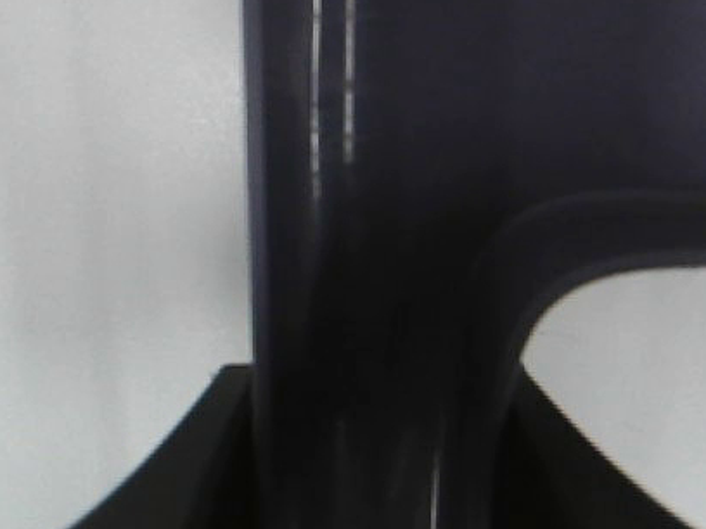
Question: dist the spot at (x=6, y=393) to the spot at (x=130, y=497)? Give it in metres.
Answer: That's roughly 0.106 metres.

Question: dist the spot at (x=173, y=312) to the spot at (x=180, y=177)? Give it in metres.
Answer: That's roughly 0.028 metres.

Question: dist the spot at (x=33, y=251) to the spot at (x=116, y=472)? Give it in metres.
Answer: That's roughly 0.050 metres.

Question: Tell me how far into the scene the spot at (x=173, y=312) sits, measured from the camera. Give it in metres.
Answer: I'd estimate 0.175 metres.

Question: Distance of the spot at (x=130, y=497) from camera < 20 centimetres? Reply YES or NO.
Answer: YES

